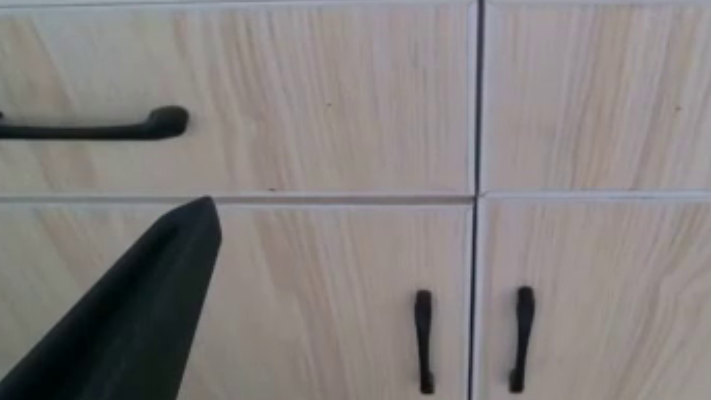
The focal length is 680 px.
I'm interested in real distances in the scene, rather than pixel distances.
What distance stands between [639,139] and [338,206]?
19.6 centimetres

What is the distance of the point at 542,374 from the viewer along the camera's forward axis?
2.021 ft

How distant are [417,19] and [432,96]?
4.9 centimetres

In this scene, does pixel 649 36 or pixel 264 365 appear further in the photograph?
pixel 264 365

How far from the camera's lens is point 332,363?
0.623 metres

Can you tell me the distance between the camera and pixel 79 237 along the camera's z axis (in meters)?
0.503

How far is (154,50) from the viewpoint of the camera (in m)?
0.375

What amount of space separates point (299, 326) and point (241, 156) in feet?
0.654

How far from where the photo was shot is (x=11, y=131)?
0.416 m

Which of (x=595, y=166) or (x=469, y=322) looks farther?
(x=469, y=322)

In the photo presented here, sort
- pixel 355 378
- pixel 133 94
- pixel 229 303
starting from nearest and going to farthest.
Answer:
pixel 133 94 < pixel 229 303 < pixel 355 378

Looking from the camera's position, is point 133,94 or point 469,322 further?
point 469,322

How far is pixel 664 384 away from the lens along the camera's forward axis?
2.029 feet

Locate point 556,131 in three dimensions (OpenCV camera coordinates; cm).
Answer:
(12.0, -4.0, 39.5)

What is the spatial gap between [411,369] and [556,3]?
389mm

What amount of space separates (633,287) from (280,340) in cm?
30.1

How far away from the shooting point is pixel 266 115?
1.321 feet

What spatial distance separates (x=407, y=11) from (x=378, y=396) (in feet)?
1.429

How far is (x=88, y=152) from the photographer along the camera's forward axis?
437 mm

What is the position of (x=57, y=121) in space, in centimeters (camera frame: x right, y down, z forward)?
(-17.0, -4.4, 41.8)

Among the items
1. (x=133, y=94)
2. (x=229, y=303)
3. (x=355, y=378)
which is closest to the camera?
(x=133, y=94)

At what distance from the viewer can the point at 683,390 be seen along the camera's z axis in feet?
2.044

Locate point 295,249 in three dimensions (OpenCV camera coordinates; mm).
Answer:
(-41, 37, 496)
